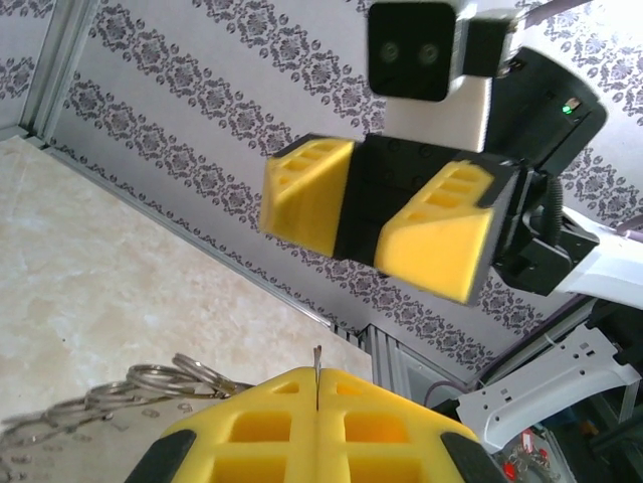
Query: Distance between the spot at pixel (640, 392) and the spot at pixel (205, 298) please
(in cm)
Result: 394.4 centimeters
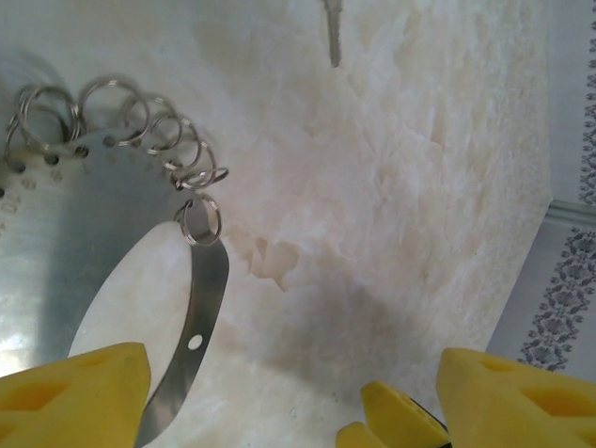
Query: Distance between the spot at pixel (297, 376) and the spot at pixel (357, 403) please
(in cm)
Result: 11.3 centimeters
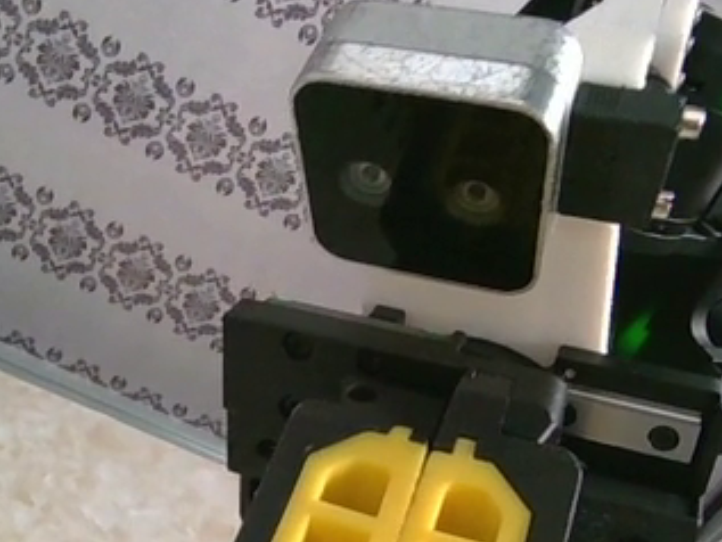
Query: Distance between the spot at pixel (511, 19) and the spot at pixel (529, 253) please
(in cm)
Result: 3.7 centimeters
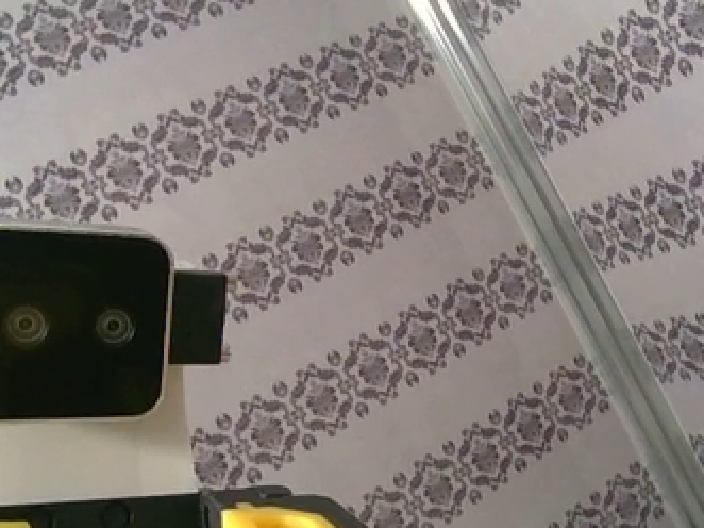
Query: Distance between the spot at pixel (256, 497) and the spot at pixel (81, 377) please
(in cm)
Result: 4.6 centimeters
